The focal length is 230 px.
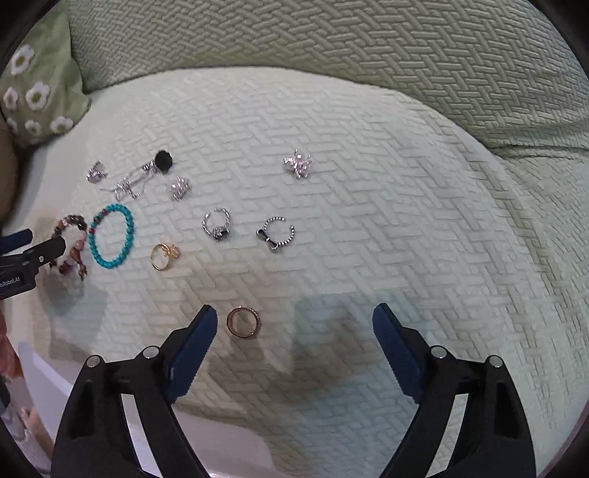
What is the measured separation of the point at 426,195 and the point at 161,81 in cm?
31.6

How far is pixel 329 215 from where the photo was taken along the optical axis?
0.152 metres

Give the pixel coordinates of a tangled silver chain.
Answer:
(138, 180)

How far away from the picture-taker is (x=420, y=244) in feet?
0.474

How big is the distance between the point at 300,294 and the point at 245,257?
0.043 m

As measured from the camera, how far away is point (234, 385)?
0.128 metres

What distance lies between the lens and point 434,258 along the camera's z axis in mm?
142

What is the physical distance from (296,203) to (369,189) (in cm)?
5.4

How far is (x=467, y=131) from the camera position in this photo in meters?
0.188

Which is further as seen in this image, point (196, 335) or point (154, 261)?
point (154, 261)

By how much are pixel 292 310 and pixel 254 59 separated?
0.237 m

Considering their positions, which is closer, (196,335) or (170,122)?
(196,335)

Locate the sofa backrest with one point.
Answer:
[331,44]

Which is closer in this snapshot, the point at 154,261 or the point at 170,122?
the point at 154,261

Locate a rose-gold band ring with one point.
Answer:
[244, 323]

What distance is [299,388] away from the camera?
0.424ft

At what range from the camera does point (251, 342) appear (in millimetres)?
135

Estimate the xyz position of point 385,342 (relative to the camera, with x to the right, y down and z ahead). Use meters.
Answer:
(0.042, 0.045, 0.090)

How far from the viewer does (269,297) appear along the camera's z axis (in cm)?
14.1

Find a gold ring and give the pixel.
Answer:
(165, 256)

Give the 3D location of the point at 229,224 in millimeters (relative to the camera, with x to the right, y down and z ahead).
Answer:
(-43, -12, 151)
